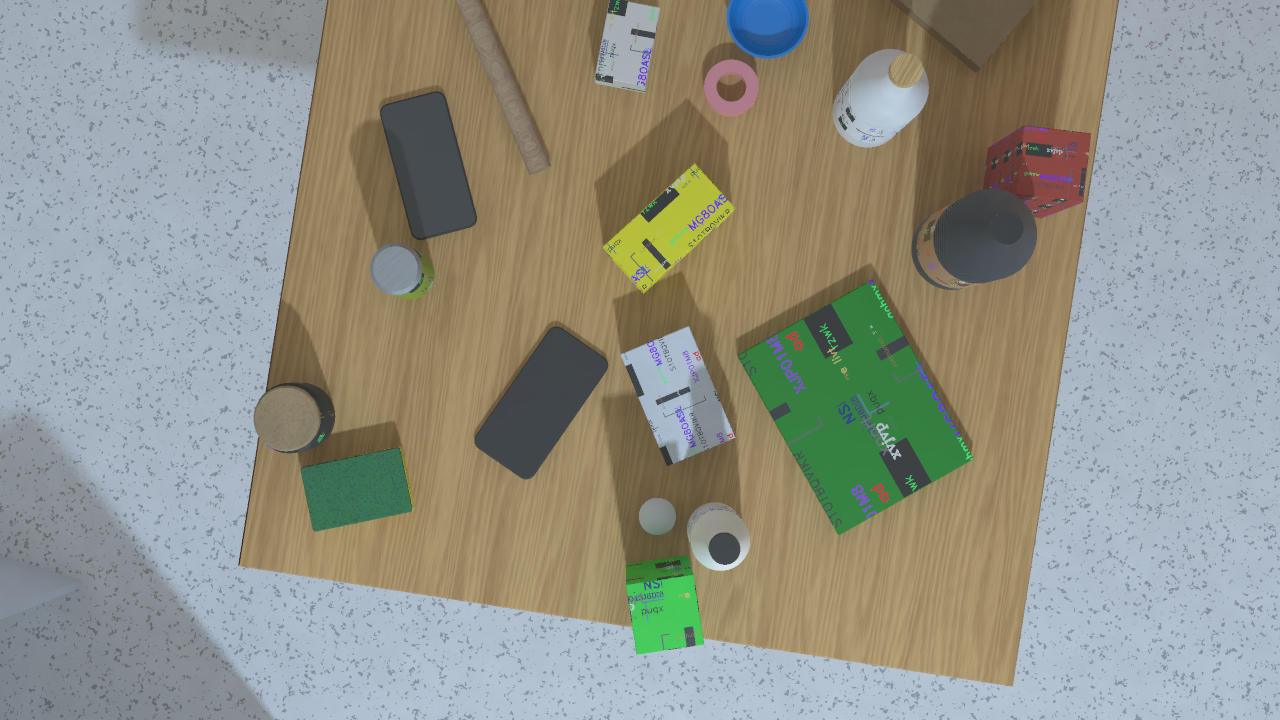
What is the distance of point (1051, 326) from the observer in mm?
2120

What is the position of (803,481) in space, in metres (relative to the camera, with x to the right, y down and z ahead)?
(0.176, 0.131, 2.117)

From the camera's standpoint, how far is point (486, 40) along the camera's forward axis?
2093 mm

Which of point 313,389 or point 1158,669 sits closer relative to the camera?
point 313,389

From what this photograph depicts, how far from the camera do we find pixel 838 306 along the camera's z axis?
209.9cm

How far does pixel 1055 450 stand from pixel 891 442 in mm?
1045

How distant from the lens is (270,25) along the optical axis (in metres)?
3.068

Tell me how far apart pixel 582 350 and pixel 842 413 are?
0.287 meters

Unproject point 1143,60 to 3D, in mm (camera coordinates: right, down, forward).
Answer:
(789, -469, 3074)

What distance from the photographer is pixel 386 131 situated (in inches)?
83.04

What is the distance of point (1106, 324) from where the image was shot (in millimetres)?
3071

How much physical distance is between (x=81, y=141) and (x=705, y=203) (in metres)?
1.398

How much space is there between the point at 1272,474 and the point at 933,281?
1.223 meters

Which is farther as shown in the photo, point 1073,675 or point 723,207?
point 1073,675

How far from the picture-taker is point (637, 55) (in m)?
2.068

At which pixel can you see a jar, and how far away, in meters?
[294,417], 2.016 meters

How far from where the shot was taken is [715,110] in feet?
6.924
